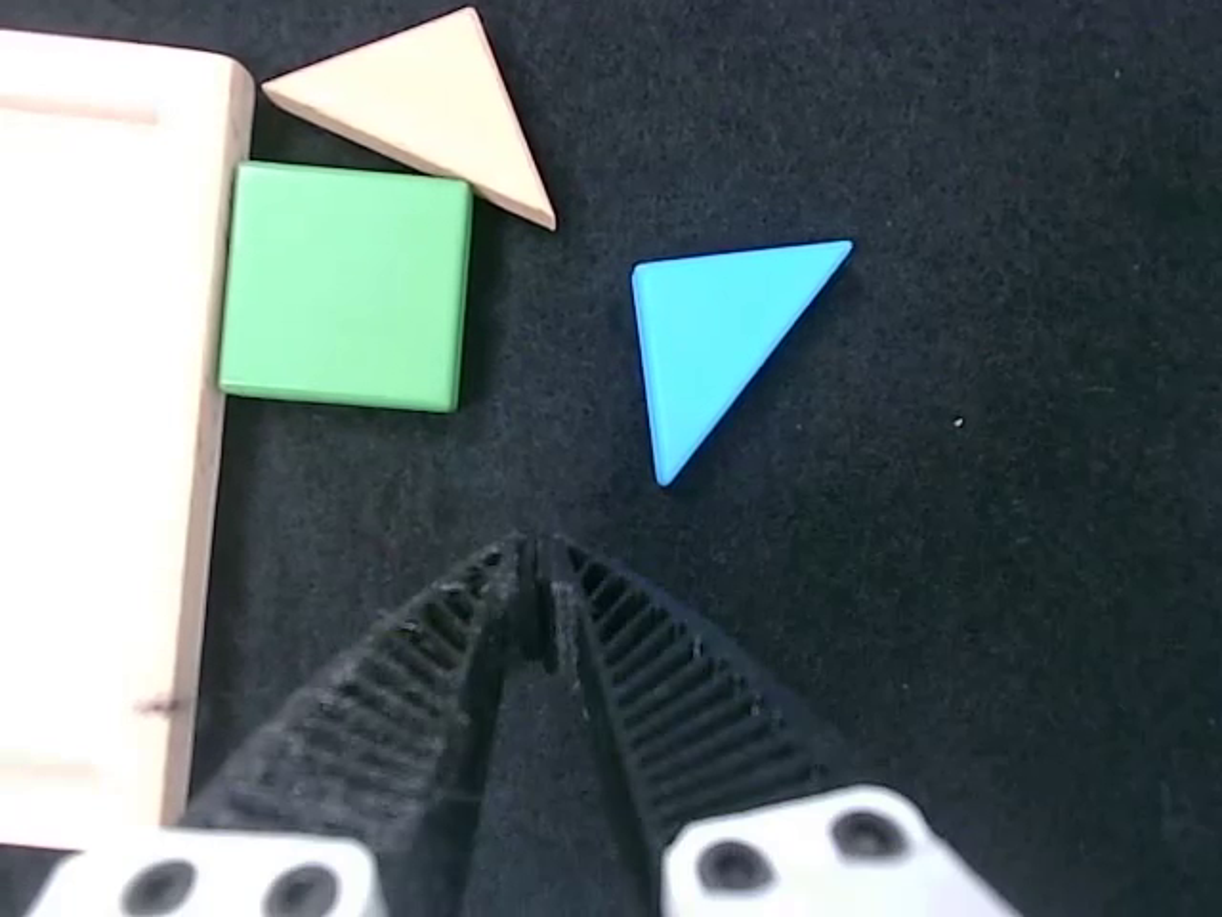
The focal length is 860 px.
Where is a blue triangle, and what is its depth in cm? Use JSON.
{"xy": [726, 344], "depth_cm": 13.5}
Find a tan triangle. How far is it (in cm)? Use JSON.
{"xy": [424, 107], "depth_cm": 13.7}
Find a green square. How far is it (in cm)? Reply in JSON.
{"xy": [344, 287], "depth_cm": 13.5}
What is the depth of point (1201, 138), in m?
0.145
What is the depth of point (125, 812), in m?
0.135
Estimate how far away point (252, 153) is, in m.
0.142
